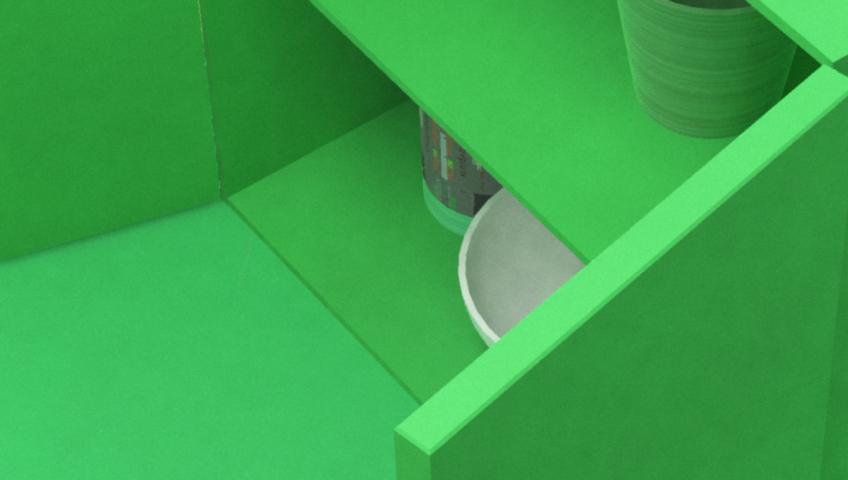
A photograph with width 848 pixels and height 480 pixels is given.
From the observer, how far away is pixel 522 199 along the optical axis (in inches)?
48.15

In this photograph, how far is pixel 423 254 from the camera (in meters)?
1.47

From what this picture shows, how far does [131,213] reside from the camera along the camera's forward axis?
1485 millimetres

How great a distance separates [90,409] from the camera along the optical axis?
1420 mm

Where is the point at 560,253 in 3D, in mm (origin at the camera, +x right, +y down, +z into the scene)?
(62, 6, 1451)

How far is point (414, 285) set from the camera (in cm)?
145.7

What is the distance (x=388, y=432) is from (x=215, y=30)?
195mm

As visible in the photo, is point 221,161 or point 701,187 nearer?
point 701,187

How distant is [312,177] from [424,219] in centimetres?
6.0

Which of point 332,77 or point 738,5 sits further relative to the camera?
point 332,77

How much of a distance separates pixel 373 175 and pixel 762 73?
1.091 ft

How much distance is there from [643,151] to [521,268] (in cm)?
21.5

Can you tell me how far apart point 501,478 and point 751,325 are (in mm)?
123

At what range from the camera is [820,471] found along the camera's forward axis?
112.3cm

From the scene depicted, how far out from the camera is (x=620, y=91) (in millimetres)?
1258

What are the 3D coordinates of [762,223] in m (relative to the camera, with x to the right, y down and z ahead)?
(0.104, -0.005, 0.977)

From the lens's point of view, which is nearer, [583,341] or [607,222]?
[583,341]

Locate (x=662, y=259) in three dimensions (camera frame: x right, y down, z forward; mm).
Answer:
(70, 6, 936)

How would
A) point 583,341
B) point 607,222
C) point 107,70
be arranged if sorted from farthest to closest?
1. point 107,70
2. point 607,222
3. point 583,341

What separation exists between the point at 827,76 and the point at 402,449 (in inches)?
7.48

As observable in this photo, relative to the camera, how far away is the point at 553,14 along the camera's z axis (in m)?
1.29

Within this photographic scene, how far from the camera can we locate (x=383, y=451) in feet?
4.59

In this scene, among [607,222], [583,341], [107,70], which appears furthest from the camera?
[107,70]
